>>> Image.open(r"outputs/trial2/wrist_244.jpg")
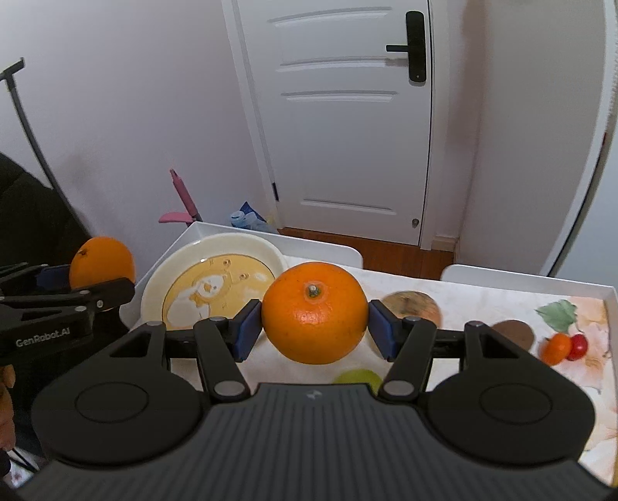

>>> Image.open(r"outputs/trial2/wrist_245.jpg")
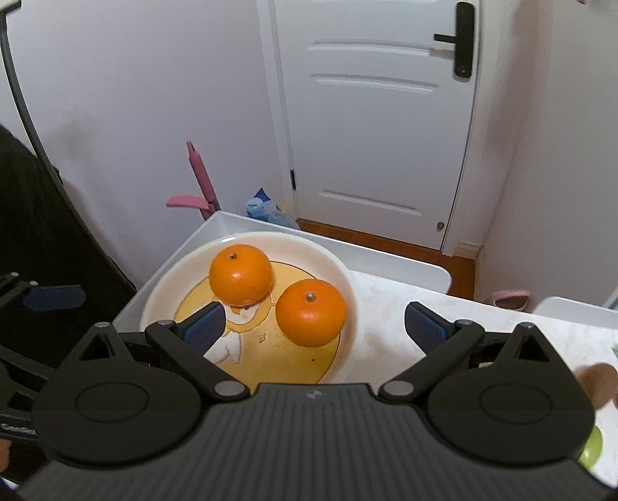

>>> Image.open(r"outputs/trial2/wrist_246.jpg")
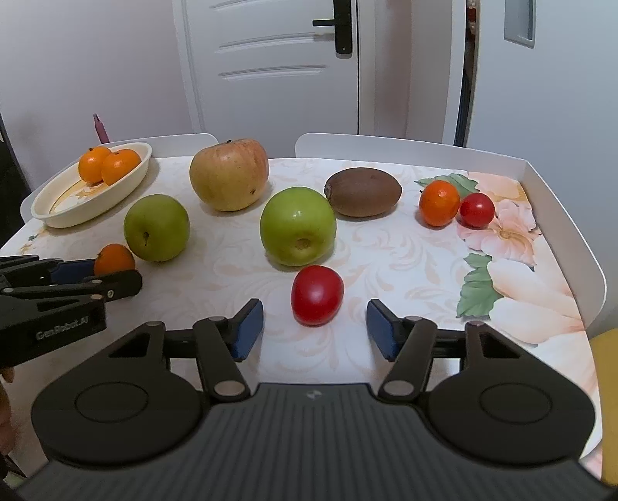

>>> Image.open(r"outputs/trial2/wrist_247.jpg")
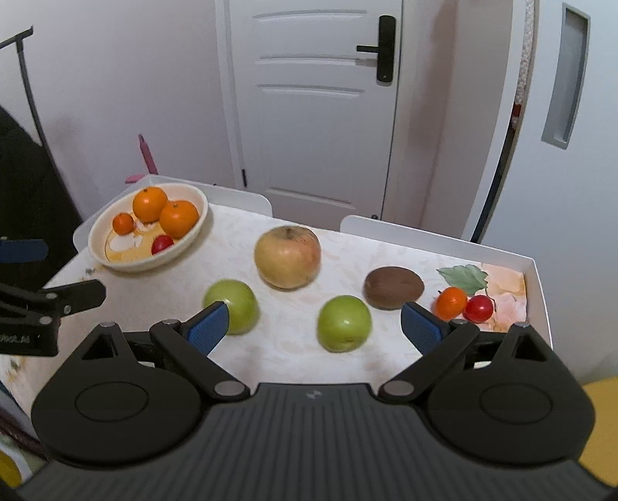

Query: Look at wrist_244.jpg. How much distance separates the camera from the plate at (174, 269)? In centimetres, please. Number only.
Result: 38.9
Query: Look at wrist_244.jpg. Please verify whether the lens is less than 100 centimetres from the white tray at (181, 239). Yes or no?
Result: yes
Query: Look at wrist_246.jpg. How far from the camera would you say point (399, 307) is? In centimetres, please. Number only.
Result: 17.1
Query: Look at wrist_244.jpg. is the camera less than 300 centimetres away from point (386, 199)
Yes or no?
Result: yes
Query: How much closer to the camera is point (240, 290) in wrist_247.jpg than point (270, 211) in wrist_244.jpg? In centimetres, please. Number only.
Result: 134.1
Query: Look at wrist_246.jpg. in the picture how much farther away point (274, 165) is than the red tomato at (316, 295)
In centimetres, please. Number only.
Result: 17.5
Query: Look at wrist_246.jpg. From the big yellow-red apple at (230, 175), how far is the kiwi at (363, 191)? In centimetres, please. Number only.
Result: 11.0
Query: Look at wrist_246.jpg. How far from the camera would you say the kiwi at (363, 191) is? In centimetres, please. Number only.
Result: 22.7
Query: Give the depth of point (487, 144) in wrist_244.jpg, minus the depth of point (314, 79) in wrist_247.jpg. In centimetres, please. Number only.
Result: -29.1
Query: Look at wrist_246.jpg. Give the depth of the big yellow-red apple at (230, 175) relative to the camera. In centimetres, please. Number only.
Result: 23.0
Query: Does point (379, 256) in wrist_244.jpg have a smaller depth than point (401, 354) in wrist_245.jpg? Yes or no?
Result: no
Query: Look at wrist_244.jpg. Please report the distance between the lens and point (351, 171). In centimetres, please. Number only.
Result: 129.4
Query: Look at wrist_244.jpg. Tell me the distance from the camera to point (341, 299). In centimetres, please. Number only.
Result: 12.5
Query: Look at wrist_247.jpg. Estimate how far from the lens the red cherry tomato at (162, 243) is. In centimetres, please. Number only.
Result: 34.5
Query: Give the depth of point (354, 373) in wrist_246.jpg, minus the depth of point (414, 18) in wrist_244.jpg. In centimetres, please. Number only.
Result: -60.2
